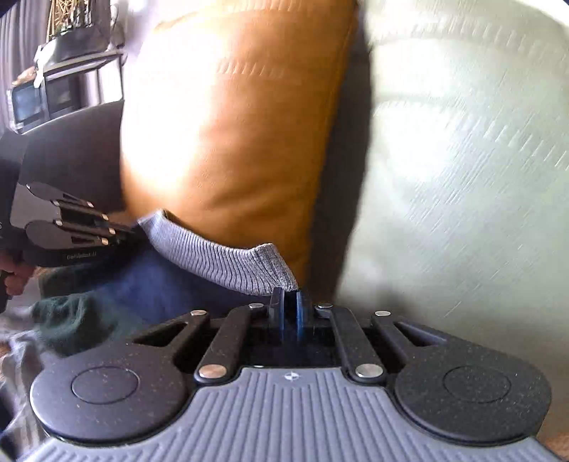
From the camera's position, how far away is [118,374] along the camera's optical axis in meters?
0.048

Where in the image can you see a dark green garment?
(68, 320)

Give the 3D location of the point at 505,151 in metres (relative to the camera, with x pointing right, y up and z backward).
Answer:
(0.107, 0.043, -0.095)

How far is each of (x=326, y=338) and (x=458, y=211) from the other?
9.9cm

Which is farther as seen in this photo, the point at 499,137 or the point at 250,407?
the point at 499,137

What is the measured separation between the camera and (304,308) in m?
0.106

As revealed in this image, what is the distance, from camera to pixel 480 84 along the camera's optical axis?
9.4cm

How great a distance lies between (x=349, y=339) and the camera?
0.240 feet

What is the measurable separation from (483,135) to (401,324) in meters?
0.105

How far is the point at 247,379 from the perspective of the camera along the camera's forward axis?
5.6 cm

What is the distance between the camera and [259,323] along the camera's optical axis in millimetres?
94

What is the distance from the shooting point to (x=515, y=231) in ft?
0.327

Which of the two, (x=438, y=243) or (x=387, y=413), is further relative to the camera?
(x=438, y=243)

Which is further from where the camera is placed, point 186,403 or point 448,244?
point 448,244

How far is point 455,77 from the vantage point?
4.11 inches

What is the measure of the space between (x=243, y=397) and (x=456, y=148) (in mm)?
146

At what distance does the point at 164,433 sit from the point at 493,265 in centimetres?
15.7

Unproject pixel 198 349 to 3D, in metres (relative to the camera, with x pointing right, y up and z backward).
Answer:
(-0.030, -0.036, -0.075)
